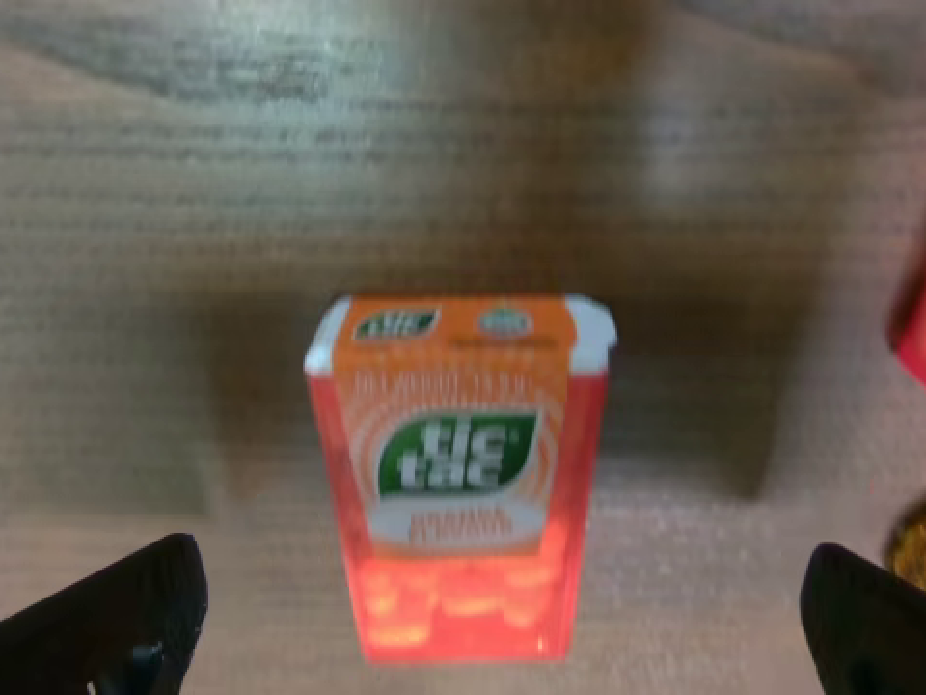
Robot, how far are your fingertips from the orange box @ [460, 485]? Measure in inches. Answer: roughly 0.8 inches
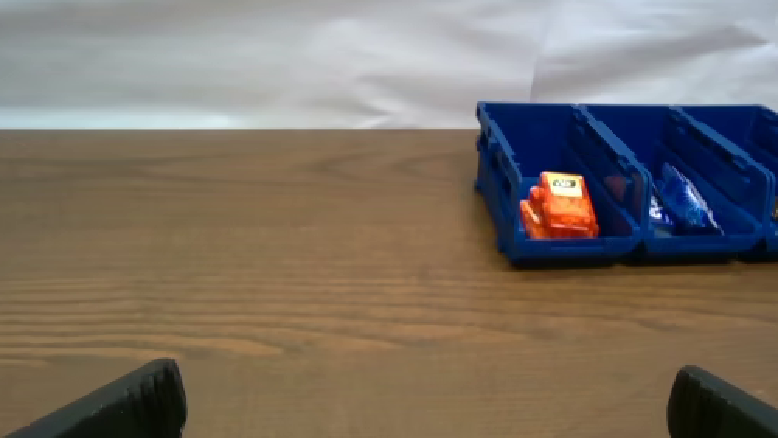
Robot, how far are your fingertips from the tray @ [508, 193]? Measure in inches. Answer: roughly 12.3 inches
